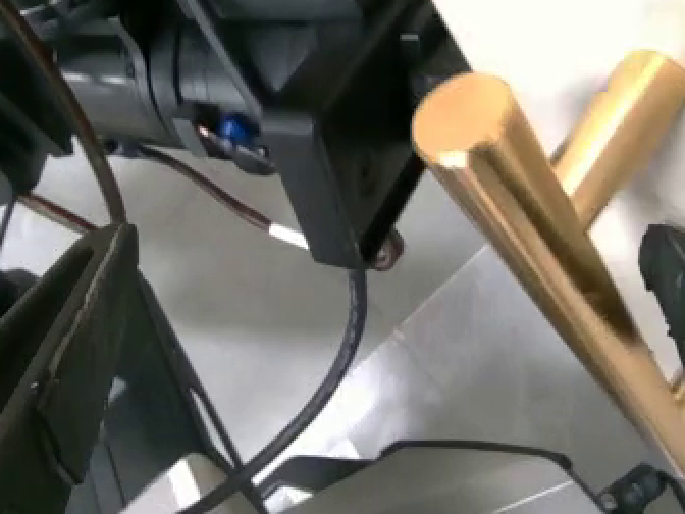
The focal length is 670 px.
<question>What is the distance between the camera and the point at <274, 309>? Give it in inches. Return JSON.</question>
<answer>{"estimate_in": 34.7}</answer>
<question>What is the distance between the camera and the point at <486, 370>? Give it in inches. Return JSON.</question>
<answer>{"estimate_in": 36.2}</answer>
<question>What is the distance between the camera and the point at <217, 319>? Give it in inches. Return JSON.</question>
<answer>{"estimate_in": 33.6}</answer>
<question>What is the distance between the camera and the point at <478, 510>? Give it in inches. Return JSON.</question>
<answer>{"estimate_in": 22.5}</answer>
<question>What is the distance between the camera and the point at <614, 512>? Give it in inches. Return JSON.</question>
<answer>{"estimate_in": 21.0}</answer>
